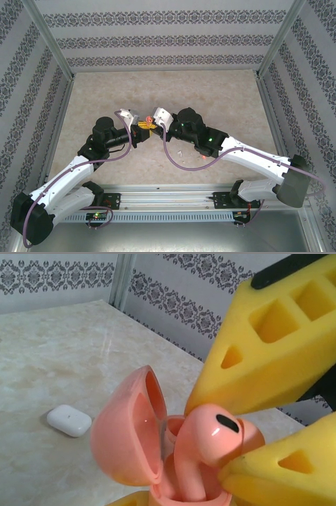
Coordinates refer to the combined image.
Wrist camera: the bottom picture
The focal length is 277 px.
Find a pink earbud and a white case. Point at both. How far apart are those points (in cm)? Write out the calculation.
Pink earbud: pixel (205, 440), depth ≈ 6.2 cm
White case: pixel (69, 420), depth ≈ 40.1 cm
Offset in the image plane ≈ 16.9 cm
Depth offset = 40.1 − 6.2 = 33.9 cm
Distance = √(offset in the image plane² + depth offset²) = √(16.9² + 33.9²) = 37.9 cm
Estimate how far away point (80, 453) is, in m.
0.389
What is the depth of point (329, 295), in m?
0.069
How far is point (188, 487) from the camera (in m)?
0.071
